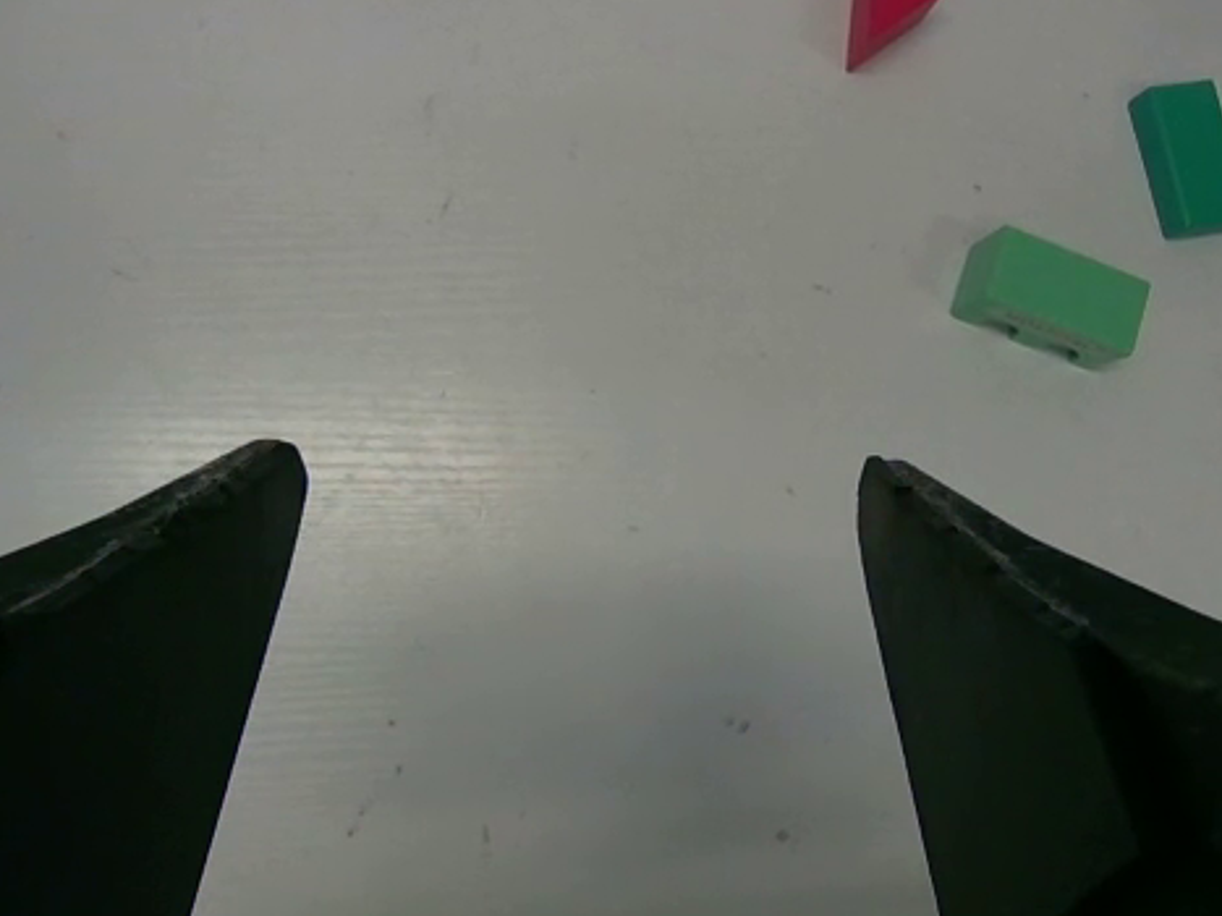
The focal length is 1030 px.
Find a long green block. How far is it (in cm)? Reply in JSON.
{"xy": [1061, 302], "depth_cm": 36.5}
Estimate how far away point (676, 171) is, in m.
0.389
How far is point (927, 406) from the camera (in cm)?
38.3
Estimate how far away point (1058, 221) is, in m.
0.403
